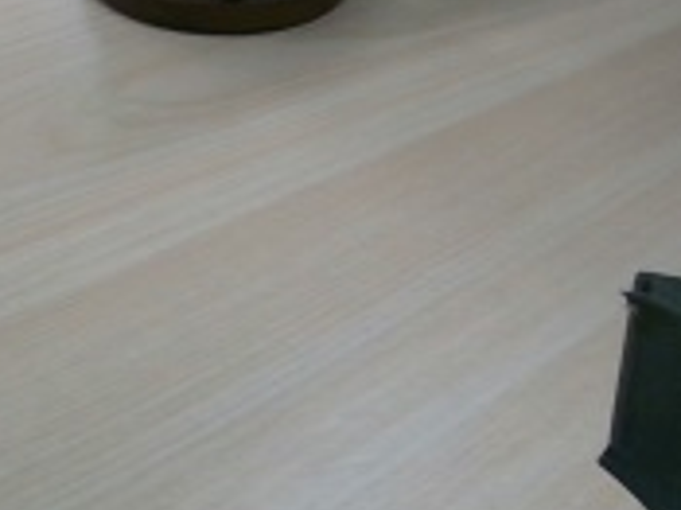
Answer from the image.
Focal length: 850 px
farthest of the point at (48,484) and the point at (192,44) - the point at (192,44)
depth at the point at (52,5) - 303 millimetres
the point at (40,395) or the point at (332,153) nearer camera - the point at (40,395)
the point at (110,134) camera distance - 246 millimetres
